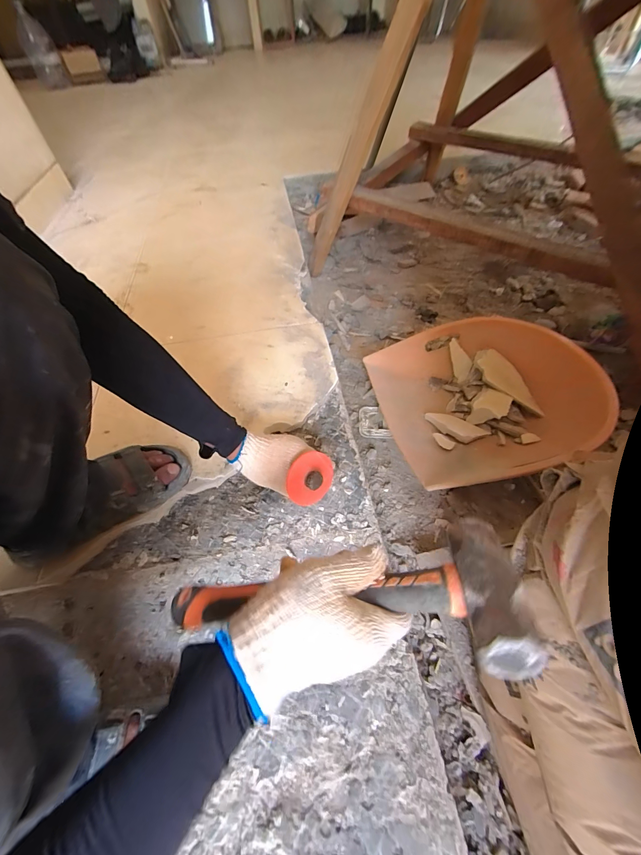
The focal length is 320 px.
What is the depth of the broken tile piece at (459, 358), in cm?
77.6
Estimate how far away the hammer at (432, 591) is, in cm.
25.4
